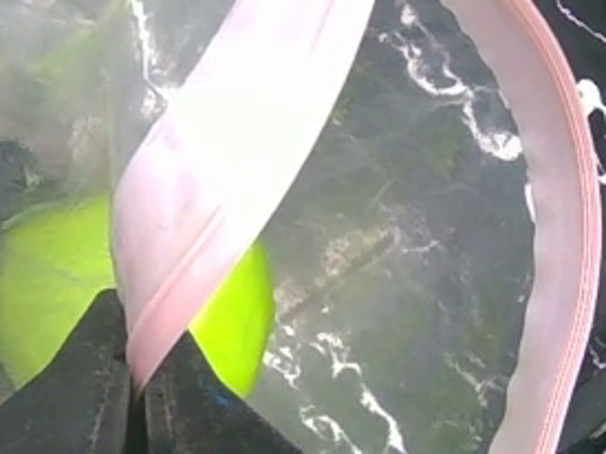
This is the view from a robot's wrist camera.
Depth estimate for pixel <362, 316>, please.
405 millimeters.
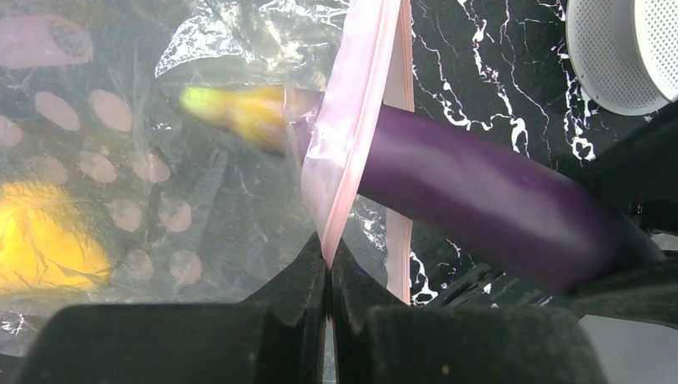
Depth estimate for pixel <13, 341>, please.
274 millimeters.
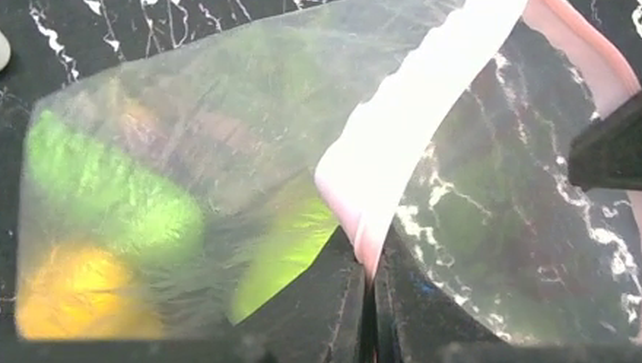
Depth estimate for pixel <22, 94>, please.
465 millimeters.
